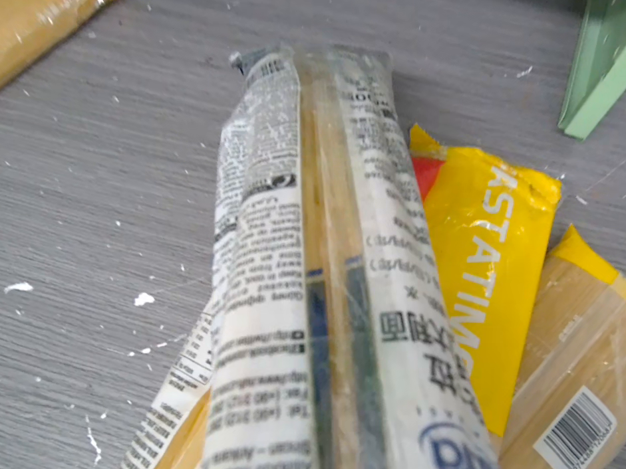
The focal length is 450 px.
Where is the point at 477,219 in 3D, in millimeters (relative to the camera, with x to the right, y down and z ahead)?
(84, -6, 225)

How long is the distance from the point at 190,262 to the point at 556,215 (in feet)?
0.712

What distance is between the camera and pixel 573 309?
21.0 cm

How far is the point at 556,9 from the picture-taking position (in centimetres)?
31.1

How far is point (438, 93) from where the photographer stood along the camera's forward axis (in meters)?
0.295

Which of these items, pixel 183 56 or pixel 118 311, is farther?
pixel 183 56

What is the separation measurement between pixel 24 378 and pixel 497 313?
0.255 m

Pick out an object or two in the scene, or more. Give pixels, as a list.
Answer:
- blue-ended pack (332, 329)

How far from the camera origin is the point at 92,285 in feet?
0.886

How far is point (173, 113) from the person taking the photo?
0.308m

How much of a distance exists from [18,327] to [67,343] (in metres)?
0.031

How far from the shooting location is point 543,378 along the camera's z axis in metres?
0.198

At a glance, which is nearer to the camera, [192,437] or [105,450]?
[192,437]

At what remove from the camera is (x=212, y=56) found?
32.2 centimetres

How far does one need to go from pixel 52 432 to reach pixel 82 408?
0.060 ft

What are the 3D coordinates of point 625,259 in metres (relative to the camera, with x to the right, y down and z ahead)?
(0.180, 0.014, 0.243)

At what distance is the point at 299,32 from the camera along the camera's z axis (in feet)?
1.058

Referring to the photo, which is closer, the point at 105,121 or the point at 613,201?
the point at 613,201
